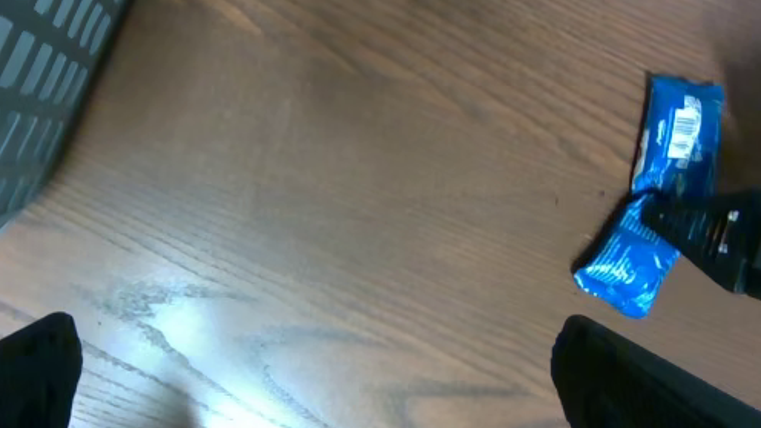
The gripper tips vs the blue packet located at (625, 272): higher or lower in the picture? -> lower
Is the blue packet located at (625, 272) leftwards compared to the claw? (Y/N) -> N
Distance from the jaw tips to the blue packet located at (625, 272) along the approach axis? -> 22.5 cm
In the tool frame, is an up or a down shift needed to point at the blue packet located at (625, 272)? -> down
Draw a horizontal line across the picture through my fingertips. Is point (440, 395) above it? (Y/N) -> N
